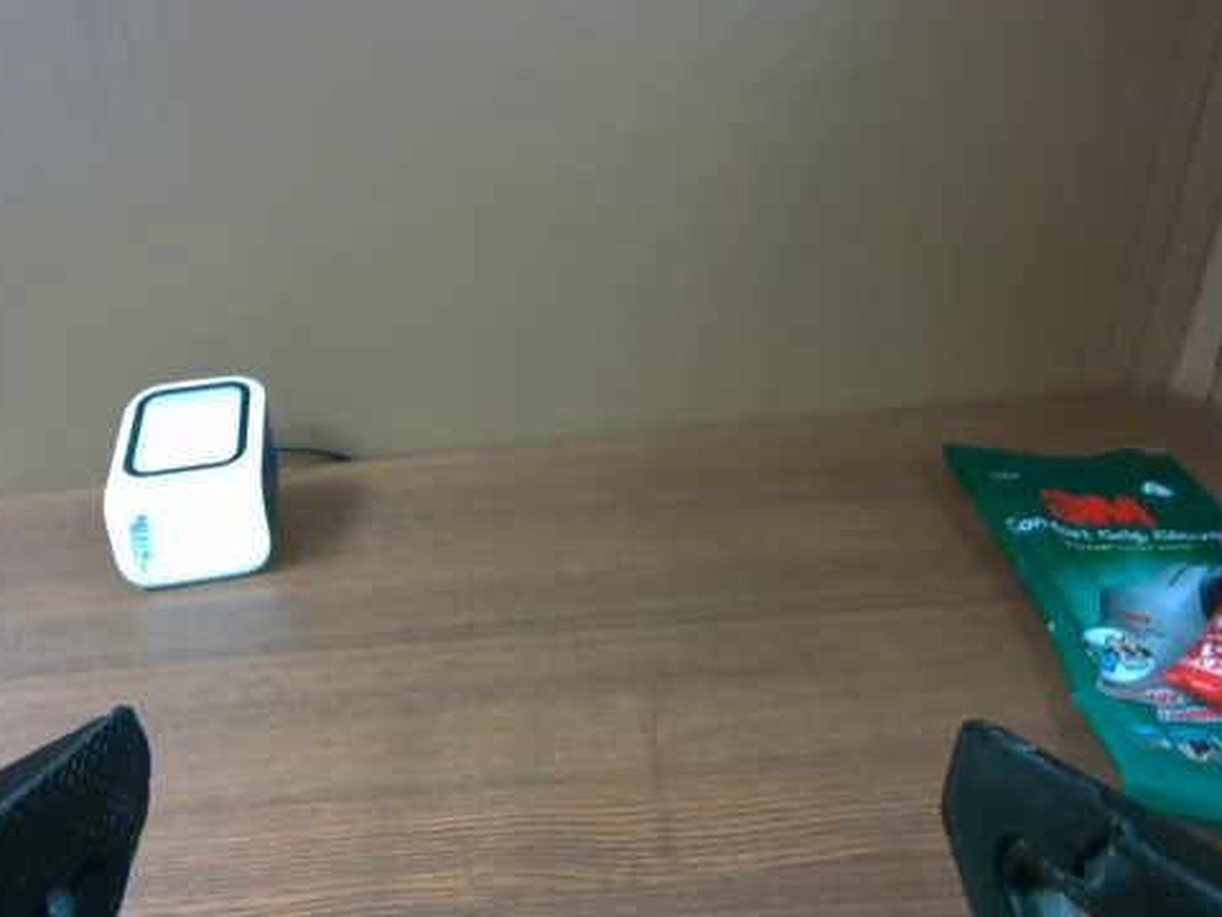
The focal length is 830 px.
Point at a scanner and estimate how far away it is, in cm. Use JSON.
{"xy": [194, 480], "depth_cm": 48.2}
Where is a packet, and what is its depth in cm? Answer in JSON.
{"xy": [1136, 604], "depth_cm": 39.8}
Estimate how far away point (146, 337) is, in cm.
58.7
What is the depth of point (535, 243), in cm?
58.2
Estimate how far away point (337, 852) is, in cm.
31.5
